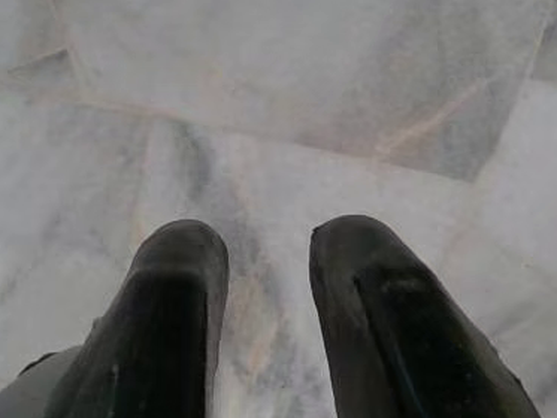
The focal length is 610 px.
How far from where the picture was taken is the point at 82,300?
636 millimetres

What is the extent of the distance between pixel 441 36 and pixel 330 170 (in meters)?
0.194

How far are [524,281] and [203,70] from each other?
418mm

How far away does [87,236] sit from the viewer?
2.101ft

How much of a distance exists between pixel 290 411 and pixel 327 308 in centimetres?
58.8

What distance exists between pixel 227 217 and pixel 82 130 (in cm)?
18.6

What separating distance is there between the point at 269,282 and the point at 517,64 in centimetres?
36.4

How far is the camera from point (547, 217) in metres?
0.664

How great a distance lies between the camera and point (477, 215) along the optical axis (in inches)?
25.99

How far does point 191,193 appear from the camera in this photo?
648mm

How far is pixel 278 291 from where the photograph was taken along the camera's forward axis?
64.6cm

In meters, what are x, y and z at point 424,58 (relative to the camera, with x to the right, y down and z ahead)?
(0.160, -0.165, 0.668)

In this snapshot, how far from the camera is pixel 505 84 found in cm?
67.1

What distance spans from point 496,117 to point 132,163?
403 mm

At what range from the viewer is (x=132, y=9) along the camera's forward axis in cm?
65.7

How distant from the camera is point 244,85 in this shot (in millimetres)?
656

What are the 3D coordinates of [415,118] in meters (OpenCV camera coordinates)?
(0.149, -0.098, 0.663)

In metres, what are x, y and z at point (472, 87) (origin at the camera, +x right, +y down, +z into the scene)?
(0.212, -0.133, 0.668)
